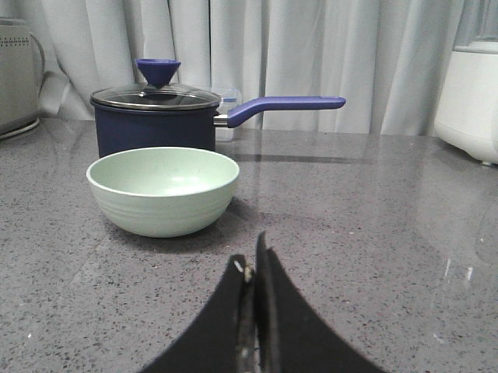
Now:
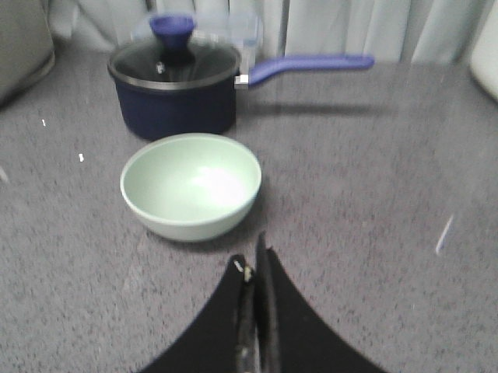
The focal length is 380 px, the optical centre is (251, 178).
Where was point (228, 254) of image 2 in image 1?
[201, 254]
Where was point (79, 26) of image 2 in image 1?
[67, 102]
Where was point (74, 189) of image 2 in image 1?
[33, 204]
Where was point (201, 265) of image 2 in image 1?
[169, 262]
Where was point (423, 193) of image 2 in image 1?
[409, 212]
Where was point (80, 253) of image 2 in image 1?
[27, 251]
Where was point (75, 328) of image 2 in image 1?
[3, 315]
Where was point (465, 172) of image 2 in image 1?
[448, 200]
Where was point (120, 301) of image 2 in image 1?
[66, 292]
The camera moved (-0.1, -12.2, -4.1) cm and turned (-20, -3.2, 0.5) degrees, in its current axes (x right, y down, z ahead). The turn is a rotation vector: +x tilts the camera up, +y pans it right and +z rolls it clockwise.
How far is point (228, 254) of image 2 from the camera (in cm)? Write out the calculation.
Same point in image 1: (201, 254)
Lens distortion: small
Without the rotation = (201, 254) rotated by (20, 3.2, -0.5) degrees = (223, 120)
Parallax in y = 120 − 254 = -134 px
Pixels from centre = 120 − 178 = -58 px
Depth = (focal length × move down − pixels from centre × move ahead) ÷ parallax = (380 × (-12.2) − (-58) × (-4.1)) ÷ (-134) = (-4636 − 237.8) ÷ (-134) = -4873.8 ÷ (-134) = 36.4 cm
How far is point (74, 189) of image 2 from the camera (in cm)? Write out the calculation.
Same point in image 1: (33, 204)
Lens distortion: small
Without the rotation = (33, 204) rotated by (20, 3.2, -0.5) degrees = (53, 72)
Parallax in y = 72 − 189 = -117 px
Pixels from centre = 72 − 178 = -106 px
Depth = (focal length × move down − pixels from centre × move ahead) ÷ parallax = (380 × (-12.2) − (-106) × (-4.1)) ÷ (-117) = (-4636 − 434.6) ÷ (-117) = -5070.6 ÷ (-117) = 43.3 cm
